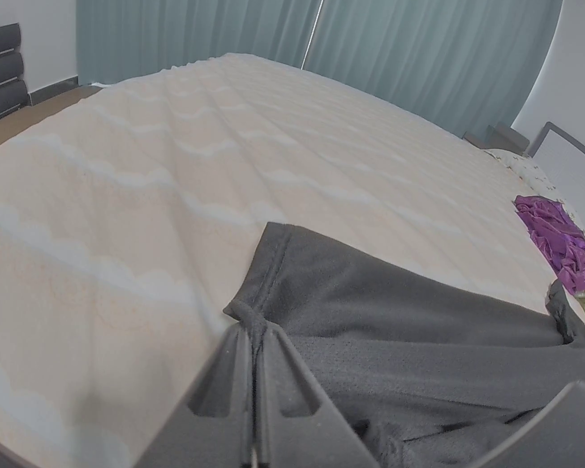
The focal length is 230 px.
| closer one (the spot at (197, 102), the spot at (77, 211)) | spot at (77, 211) |
| the spot at (163, 155) distance from lens (inches) | 6.9 |
| range the spot at (397, 79) to the spot at (163, 155) (inches) | 62.8 |
| the spot at (264, 69) distance to camera (inches) | 25.6 |
| true distance the spot at (197, 102) to the spot at (264, 69) (inches) | 20.3 |
